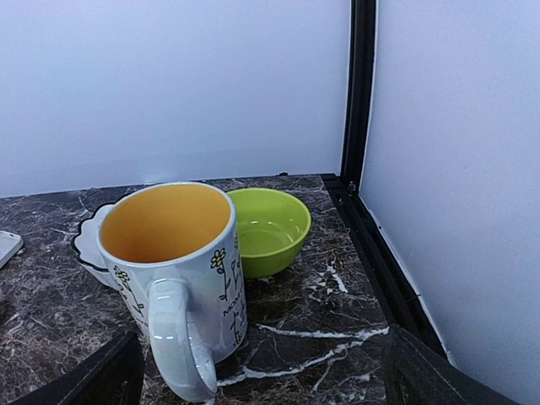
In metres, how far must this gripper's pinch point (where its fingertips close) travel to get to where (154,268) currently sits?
0.07

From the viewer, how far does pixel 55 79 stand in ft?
1.24

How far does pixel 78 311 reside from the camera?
9.29 inches

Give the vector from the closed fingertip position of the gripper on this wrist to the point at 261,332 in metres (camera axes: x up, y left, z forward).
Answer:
(-0.057, 0.001, 0.135)

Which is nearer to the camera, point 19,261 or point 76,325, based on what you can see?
point 76,325

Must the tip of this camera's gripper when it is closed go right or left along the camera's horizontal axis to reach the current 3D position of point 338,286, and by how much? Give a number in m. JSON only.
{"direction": "right", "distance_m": 0.074}

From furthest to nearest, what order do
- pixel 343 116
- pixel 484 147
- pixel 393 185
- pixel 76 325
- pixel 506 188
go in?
pixel 343 116 → pixel 393 185 → pixel 76 325 → pixel 484 147 → pixel 506 188

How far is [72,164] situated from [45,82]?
16.3cm

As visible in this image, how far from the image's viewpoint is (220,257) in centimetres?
15.2

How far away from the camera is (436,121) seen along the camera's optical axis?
263 mm

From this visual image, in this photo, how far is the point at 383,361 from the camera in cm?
19.4

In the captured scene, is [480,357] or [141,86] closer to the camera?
[480,357]

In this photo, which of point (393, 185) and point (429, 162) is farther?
point (393, 185)

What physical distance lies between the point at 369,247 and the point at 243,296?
0.20 m

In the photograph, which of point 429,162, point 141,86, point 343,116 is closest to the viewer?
point 429,162

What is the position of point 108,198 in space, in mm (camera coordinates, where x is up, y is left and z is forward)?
(7, 248, 422)

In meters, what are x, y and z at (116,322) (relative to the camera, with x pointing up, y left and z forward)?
(-0.111, 0.136, 0.230)

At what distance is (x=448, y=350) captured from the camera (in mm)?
231

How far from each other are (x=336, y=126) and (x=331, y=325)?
1.123ft

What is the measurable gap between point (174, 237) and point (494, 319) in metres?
0.28

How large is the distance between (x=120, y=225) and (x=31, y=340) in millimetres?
177

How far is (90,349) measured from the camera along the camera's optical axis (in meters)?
0.20

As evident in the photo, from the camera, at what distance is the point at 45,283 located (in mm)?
262

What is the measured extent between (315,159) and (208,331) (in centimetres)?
38.6

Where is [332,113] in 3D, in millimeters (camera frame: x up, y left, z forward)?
(149, -117, 457)

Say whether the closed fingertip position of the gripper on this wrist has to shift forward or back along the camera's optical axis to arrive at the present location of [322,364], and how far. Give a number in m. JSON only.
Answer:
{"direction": "forward", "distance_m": 0.105}

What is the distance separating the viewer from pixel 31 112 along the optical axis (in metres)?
0.40
